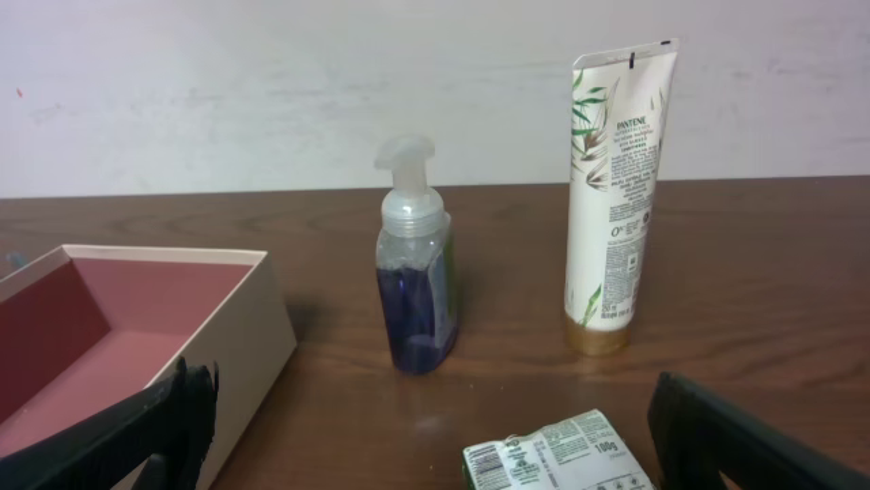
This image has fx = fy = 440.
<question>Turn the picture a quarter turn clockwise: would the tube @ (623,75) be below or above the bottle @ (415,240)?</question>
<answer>below</answer>
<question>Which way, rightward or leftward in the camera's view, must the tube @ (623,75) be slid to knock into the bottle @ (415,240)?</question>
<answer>leftward</answer>
